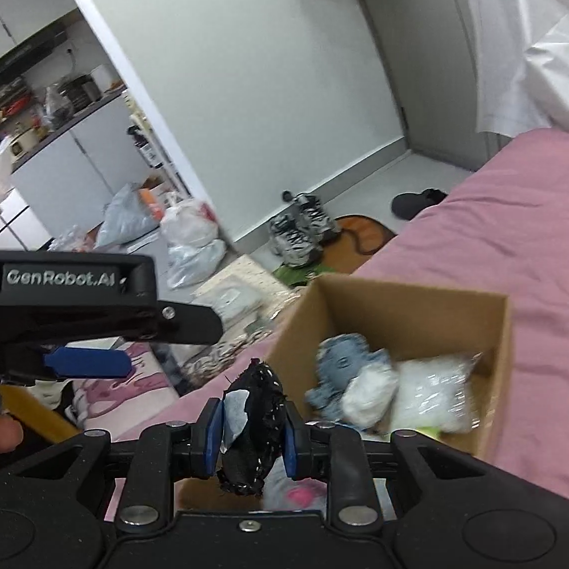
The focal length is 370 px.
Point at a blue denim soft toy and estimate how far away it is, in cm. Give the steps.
Position in the image: (343, 355)
Opposite edges: (314, 408), (359, 333)
Size in pixels = √((359 - 314)² + (408 - 333)²) = 87 px
Actual size ≈ 7.0 cm
Distance = focal length × actual size / size in pixels = 370 × 7.0 / 87 = 29.8 cm
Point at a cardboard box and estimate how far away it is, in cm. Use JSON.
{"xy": [415, 321], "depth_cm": 25.4}
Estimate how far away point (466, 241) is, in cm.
35.1
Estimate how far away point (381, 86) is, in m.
1.245
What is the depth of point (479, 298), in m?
0.206
